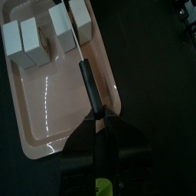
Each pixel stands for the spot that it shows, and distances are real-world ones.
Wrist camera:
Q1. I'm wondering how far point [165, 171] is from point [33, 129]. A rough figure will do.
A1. 20 centimetres.

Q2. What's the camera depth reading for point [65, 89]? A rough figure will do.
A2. 19 centimetres.

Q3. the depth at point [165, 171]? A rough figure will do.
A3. 18 centimetres.

